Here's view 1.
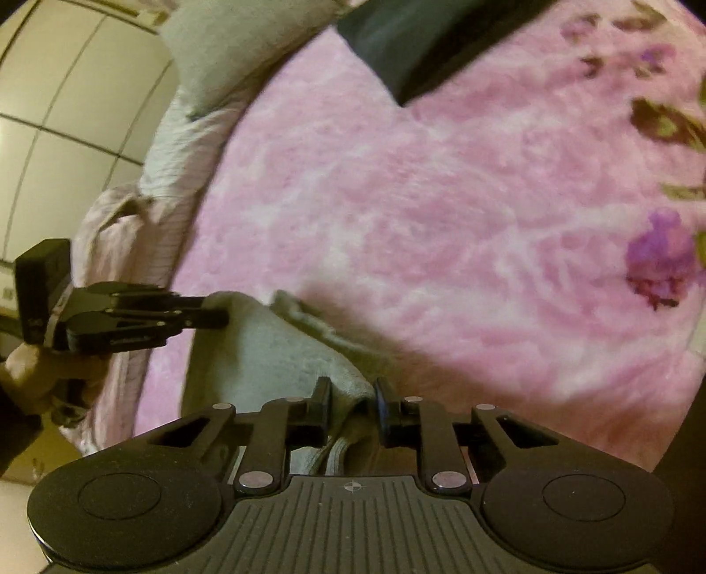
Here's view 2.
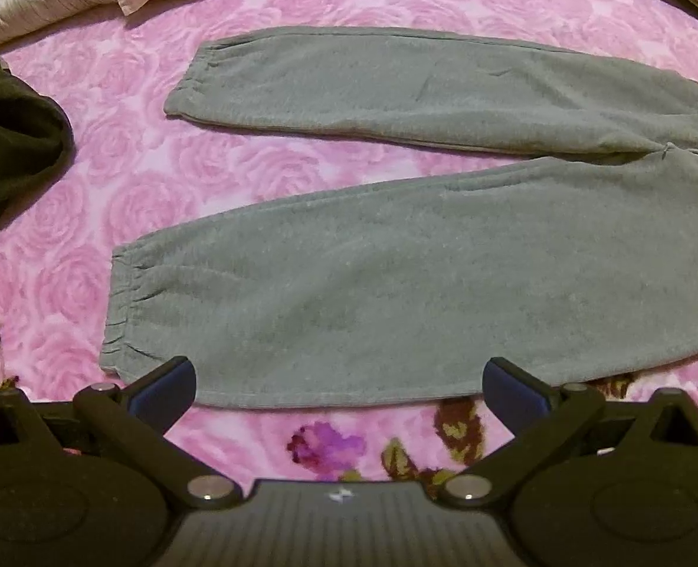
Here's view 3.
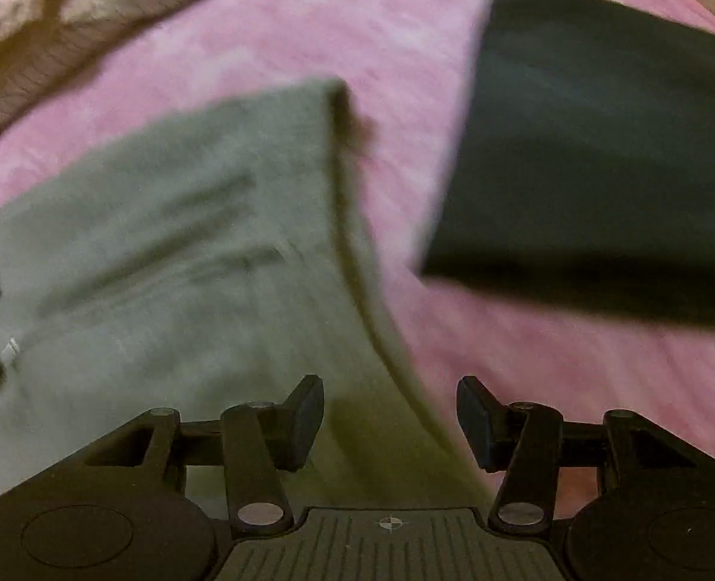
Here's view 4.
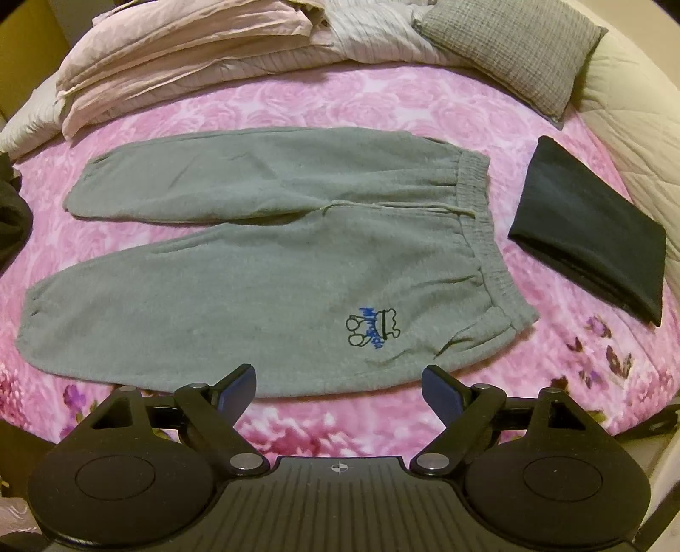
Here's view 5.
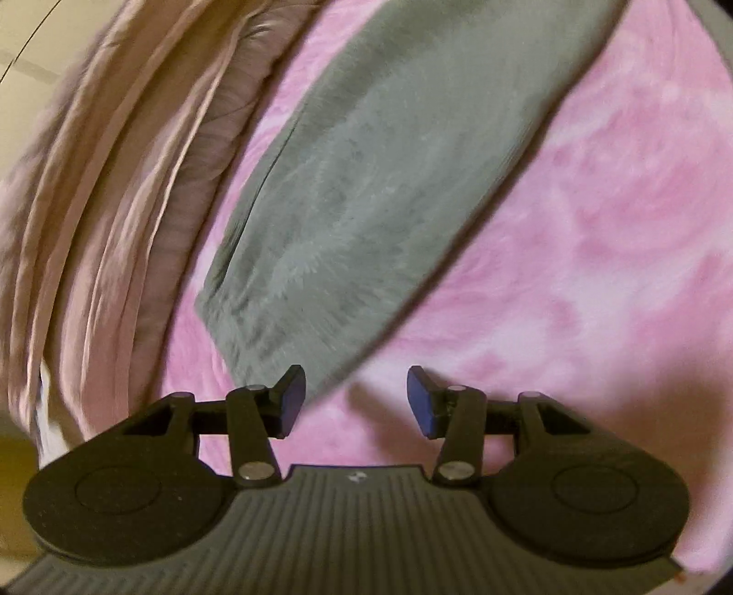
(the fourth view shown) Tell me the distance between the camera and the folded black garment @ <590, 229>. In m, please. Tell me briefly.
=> Estimated at 0.364 m.
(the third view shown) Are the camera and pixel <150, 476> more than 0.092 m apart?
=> no
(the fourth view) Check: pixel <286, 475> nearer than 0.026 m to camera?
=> no
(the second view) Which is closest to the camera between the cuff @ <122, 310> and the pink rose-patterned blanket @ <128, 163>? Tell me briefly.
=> the cuff
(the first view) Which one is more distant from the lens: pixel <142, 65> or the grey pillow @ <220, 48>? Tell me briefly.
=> It would be pixel <142, 65>.
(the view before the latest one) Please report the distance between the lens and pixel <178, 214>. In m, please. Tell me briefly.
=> It's about 0.440 m away.
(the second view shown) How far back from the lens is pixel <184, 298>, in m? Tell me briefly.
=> Close to 0.395 m.
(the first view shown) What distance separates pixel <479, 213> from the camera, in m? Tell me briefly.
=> It's 0.202 m away.
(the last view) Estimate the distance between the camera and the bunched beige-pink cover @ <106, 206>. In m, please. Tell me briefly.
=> 0.241 m, roughly.
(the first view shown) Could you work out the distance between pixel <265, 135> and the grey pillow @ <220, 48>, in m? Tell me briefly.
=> Around 0.234 m, point to point.
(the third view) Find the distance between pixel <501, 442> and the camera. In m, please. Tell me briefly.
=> Somewhere near 0.090 m.
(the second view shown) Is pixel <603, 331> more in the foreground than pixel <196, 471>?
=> no
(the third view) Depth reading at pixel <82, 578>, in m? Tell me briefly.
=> I'd estimate 0.040 m.
